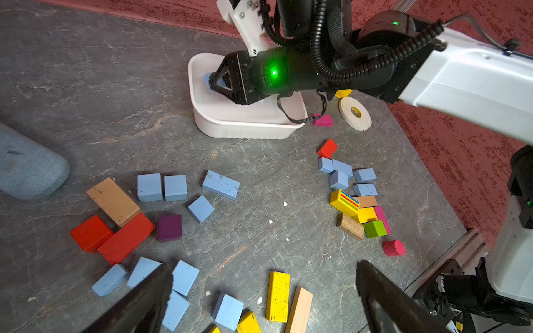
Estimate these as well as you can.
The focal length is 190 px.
[request] In the camera's view, which way, right or left, should the wood block at <106, 193> be pushed to move it away from the gripper?
Options: right | left
[reply] left
[request] Measured horizontally, which side edge of the photo is a longer distance from the wood block at <106, 193>: right or left?
Options: right | left
[reply] right
